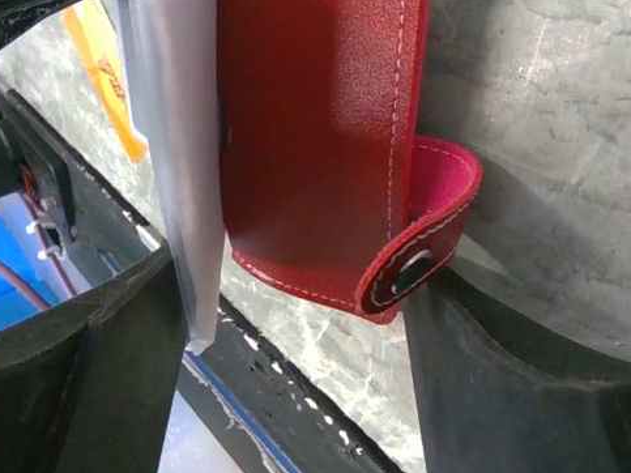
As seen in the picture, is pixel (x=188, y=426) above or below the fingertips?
below
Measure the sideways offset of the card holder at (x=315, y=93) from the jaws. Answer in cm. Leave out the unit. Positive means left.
-0.5
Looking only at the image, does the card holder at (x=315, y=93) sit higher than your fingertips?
yes
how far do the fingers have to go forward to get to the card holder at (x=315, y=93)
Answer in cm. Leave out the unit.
1.3
